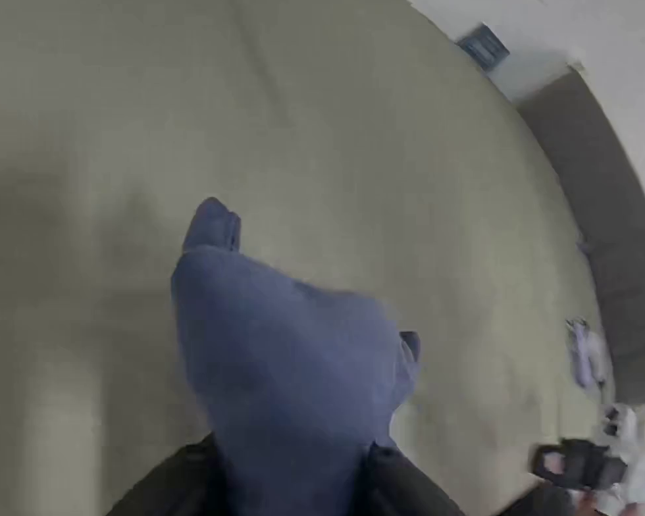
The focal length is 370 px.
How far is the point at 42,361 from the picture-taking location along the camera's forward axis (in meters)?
0.141

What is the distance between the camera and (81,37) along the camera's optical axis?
20.1cm

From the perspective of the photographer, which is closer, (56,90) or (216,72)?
(56,90)

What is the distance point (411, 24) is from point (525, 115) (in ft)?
2.362

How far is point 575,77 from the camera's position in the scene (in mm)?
1090

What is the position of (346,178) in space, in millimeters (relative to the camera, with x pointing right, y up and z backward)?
(22, 72, -334)

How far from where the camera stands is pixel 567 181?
1.076 m

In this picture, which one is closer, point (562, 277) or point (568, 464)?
point (568, 464)

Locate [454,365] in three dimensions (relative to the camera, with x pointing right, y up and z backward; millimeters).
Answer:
(134, -106, -353)

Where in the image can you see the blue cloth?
(274,352)

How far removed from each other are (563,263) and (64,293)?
1.030 meters

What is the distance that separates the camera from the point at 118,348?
16.8 cm

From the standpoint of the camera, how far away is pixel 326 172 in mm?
318

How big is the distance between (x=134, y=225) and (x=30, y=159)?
0.243ft

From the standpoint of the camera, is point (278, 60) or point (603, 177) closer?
point (278, 60)

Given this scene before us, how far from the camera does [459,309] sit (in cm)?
39.6

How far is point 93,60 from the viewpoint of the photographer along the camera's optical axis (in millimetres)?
203

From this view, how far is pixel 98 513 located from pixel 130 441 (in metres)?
0.043
